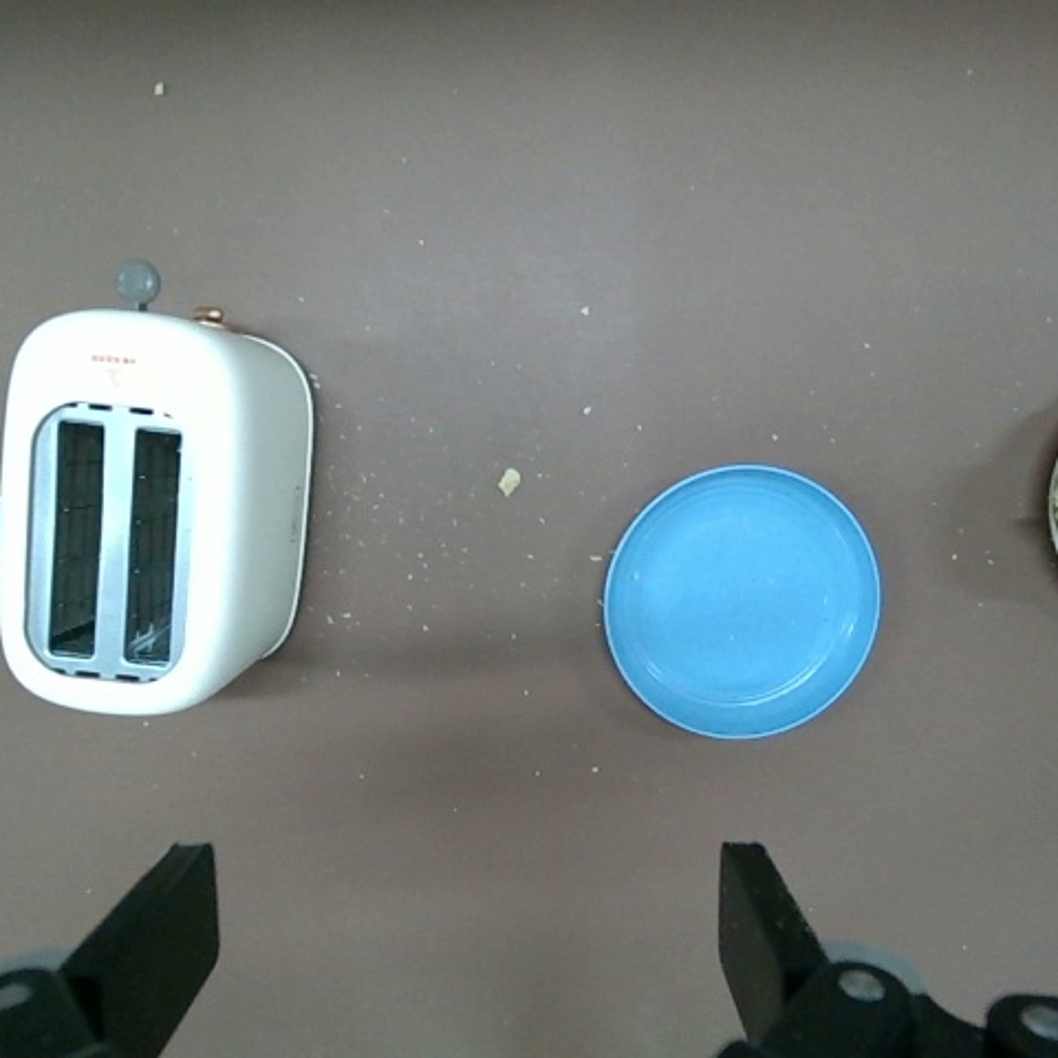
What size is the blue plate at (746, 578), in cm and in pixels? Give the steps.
Real size ≈ 19.4 cm
Opposite edges: (605, 601), (878, 601)
Size in the image = 878 - 605 = 273 px
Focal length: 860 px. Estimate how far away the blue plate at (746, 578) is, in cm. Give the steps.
Distance = focal length * real size / size in the image = 860 * 19.4 / 273 = 61.1 cm
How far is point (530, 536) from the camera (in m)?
0.621
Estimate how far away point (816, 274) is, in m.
0.600
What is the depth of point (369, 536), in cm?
62.0
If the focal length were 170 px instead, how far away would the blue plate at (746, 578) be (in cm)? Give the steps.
Distance = focal length * real size / size in the image = 170 * 19.4 / 273 = 12.1 cm
